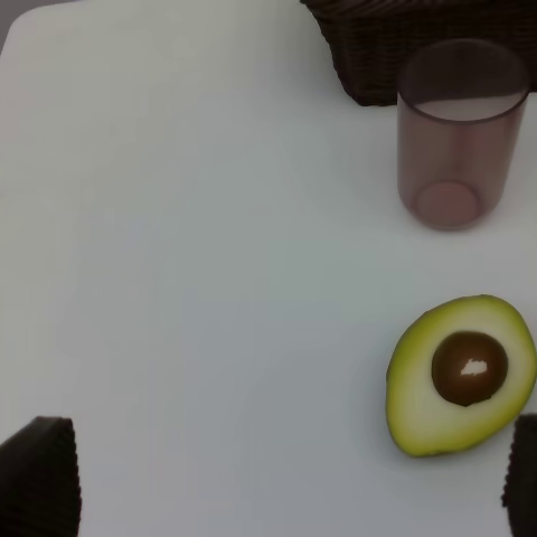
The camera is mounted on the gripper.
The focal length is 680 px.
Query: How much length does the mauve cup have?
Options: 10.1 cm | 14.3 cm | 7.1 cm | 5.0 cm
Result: 10.1 cm
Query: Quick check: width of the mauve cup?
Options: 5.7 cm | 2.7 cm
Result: 5.7 cm
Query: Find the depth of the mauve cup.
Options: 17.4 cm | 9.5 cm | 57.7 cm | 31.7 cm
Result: 31.7 cm
